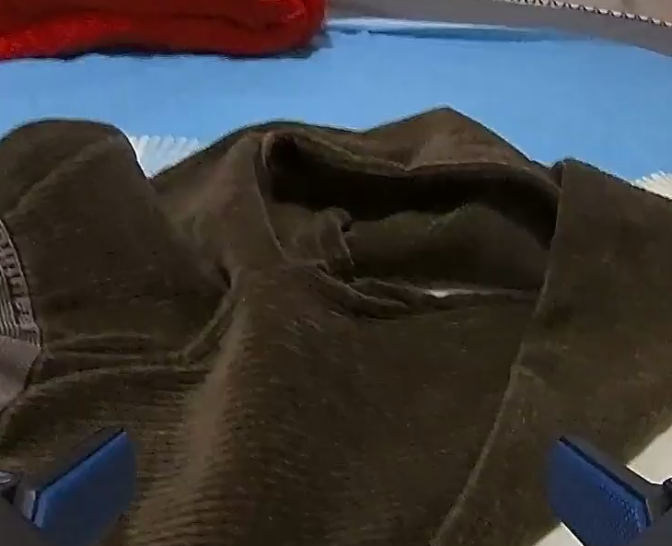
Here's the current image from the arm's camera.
Are the camera and the spot at column 533, row 16 more than 80 centimetres apart? Return a boolean.

True

What is the distance between the camera and the spot at column 454, row 162 in centimeters? Tell me briefly.

The spot at column 454, row 162 sits about 49.8 centimetres away.

Next, the distance between the spot at column 454, row 162 and the spot at column 401, row 315. Measure in centimeters. Tell me briefly.

14.0 centimetres

What depth would a depth sensor at the camera report for the spot at column 282, row 212 in centimeters? Tell me briefly.

49.4 centimetres from the camera.

the depth at the spot at column 238, row 233 in centimeters? Tell me briefly.

The depth is 45.2 centimetres.

Say the depth of the spot at column 401, row 315. Measure in centimeters. Tell me briefly.

The depth is 41.9 centimetres.

